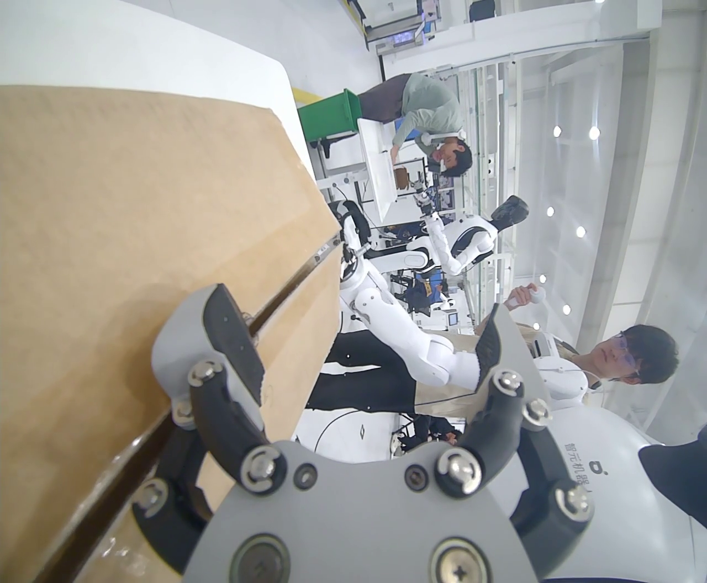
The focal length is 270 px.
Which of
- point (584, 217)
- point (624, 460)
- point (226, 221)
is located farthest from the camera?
point (584, 217)

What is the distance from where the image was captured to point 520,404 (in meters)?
0.07

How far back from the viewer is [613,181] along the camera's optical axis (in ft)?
12.62

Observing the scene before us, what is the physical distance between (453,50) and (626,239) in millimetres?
4128

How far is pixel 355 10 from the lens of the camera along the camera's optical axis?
3629 millimetres

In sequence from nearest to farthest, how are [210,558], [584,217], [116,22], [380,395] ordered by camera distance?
[210,558], [116,22], [380,395], [584,217]

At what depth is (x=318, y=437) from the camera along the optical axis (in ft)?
6.62

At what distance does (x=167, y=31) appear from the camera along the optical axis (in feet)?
0.94

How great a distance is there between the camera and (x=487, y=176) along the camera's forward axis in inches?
217.84

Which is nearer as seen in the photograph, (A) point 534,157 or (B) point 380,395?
(B) point 380,395

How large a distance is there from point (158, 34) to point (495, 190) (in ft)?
21.10

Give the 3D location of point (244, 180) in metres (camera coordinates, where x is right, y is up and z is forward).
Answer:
(-0.076, 0.073, 0.171)

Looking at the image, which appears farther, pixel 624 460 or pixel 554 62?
pixel 554 62

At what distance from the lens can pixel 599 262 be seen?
178.13 inches

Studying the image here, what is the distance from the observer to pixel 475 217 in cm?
186.7

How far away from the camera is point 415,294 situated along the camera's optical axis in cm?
493.6

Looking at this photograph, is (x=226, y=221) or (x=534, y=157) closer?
(x=226, y=221)

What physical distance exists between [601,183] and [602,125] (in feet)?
2.94

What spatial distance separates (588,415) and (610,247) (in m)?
5.46

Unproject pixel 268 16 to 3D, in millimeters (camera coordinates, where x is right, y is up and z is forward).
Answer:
(-625, 1855, 1646)

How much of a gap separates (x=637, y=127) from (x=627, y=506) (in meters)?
5.24

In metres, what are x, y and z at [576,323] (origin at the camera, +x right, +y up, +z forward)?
(4.520, -0.683, 5.349)

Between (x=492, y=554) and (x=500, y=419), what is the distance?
3.2cm
